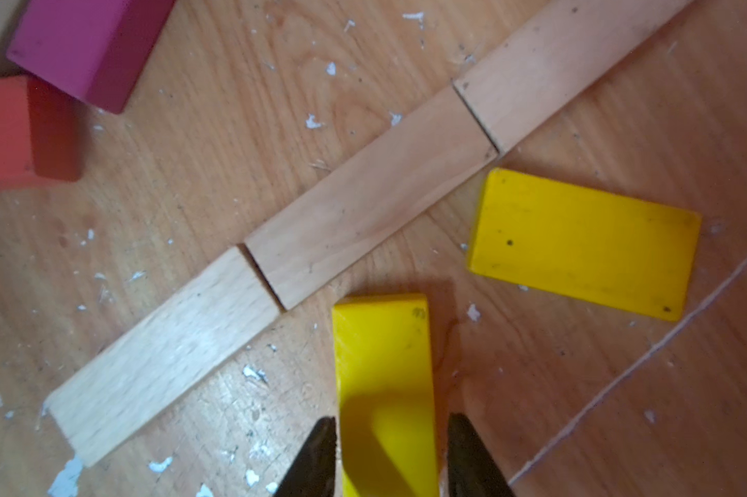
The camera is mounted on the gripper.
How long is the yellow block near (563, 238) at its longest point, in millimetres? About 59 mm.
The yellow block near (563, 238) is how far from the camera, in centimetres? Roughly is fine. About 10 cm.
